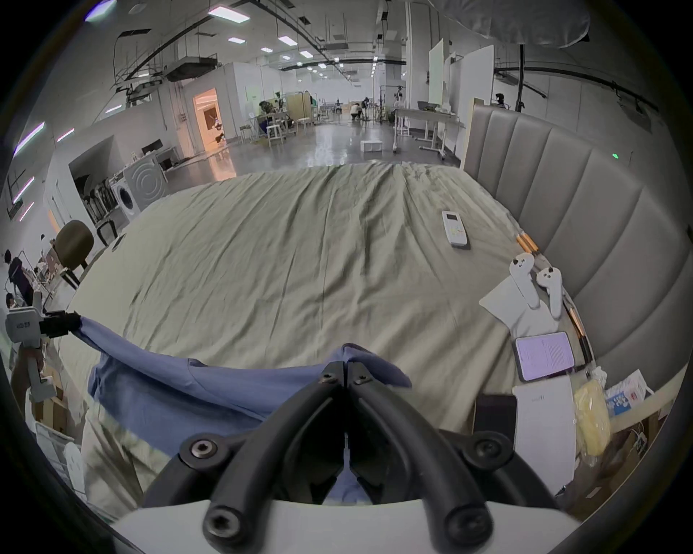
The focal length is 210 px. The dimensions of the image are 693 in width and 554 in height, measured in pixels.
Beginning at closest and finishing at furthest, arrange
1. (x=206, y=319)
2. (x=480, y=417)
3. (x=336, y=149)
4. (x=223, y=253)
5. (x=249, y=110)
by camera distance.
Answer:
1. (x=480, y=417)
2. (x=206, y=319)
3. (x=223, y=253)
4. (x=336, y=149)
5. (x=249, y=110)

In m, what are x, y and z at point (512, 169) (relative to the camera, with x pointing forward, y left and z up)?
(0.464, -0.545, 0.354)

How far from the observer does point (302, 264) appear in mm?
413

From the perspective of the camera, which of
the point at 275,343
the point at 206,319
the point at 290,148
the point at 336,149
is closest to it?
the point at 275,343

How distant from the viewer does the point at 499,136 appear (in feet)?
1.568

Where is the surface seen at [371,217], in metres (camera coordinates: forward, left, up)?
(0.516, -0.065, 0.156)

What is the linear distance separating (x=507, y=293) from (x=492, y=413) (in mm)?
239

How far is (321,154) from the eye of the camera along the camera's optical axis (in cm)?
292.0

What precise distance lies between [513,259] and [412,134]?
4971 millimetres

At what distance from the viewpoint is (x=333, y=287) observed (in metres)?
0.368

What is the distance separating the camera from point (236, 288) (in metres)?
0.374

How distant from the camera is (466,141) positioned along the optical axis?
72.0cm

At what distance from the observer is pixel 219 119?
4.672 metres

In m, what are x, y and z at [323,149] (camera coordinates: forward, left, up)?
(3.108, 0.405, 2.215)

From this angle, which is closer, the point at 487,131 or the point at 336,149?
the point at 487,131

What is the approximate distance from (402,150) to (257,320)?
3487 millimetres

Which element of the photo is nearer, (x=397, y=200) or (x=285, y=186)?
(x=397, y=200)

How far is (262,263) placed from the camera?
419 millimetres

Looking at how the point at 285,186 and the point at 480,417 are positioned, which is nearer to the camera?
the point at 480,417

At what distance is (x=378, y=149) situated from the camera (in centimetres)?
272.1

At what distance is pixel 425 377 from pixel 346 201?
506mm

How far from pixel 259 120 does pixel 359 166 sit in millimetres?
6218

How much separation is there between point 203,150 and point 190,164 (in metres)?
1.288
